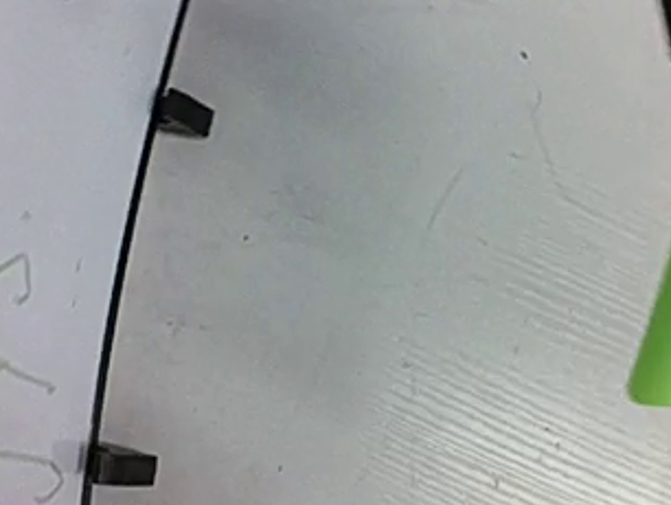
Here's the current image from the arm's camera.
Depth-wise, of pixel (110, 198) and pixel (549, 196), the nearer is pixel (110, 198).
A string stretched from pixel (564, 119) to pixel (110, 198) would measure 224 mm.
The depth of pixel (564, 119) is 364 mm.
The distance from the camera to pixel (66, 435) is 272 mm.
